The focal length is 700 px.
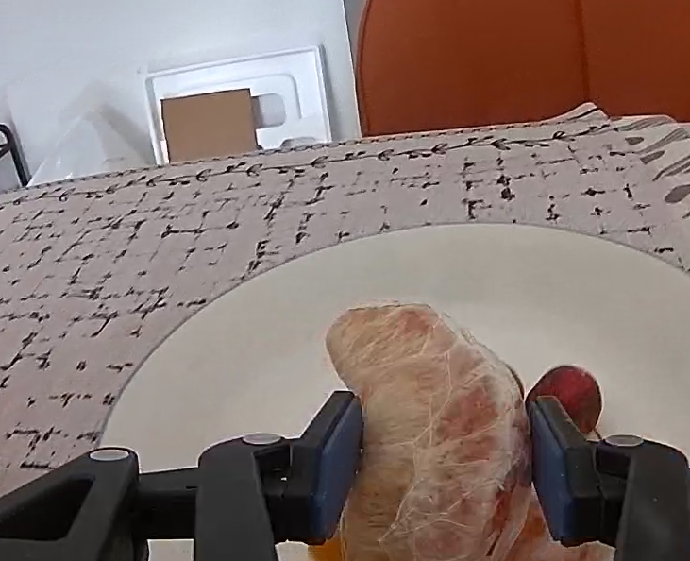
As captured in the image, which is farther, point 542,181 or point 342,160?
point 342,160

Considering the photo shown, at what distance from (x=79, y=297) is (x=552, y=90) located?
0.528 meters

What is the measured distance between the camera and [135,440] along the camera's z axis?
0.212 metres

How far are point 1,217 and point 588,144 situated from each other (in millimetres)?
425

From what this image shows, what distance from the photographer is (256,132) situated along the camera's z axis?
1.737 m

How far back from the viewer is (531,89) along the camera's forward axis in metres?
0.683

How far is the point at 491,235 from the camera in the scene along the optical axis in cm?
27.0

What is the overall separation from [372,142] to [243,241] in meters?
0.143

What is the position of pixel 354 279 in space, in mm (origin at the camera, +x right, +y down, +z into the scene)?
(4, -1, 275)

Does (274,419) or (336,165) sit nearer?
(274,419)

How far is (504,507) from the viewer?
121 millimetres

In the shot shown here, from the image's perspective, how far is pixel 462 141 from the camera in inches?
17.67

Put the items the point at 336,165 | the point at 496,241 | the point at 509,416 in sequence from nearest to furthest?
the point at 509,416, the point at 496,241, the point at 336,165

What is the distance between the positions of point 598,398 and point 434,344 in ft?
0.289

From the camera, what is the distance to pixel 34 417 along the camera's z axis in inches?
11.12

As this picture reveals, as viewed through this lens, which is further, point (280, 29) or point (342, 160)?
point (280, 29)

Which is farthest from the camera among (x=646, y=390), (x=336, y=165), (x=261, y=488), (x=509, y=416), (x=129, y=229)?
(x=336, y=165)

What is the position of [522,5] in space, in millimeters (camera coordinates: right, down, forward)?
(176, -281, 664)

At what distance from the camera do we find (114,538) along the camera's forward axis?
7.7 centimetres

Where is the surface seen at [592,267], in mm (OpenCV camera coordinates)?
(89, -4, 245)

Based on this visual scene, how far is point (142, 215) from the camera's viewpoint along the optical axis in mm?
441

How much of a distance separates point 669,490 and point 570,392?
0.421ft

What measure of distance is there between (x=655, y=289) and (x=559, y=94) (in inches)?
20.45
